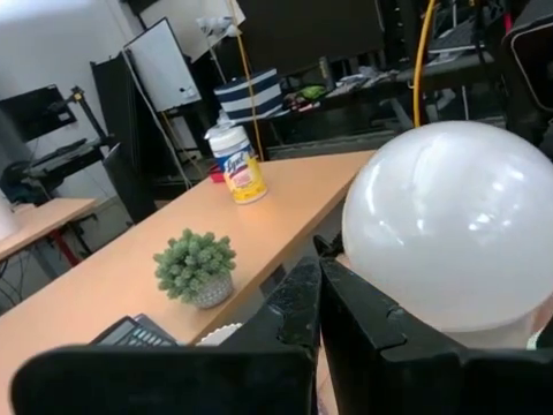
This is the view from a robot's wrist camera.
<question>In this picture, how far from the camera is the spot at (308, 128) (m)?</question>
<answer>Approx. 3.212 metres.</answer>
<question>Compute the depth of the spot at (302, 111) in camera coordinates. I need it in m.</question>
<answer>Approx. 2.289 metres.</answer>
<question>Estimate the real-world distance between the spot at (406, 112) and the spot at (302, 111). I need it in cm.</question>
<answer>Approx. 81.9 centimetres.</answer>
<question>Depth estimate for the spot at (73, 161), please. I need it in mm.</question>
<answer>Approx. 3037 millimetres.</answer>
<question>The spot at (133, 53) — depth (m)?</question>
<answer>Approx. 3.709 metres.</answer>
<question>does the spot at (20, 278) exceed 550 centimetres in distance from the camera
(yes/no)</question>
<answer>No.</answer>
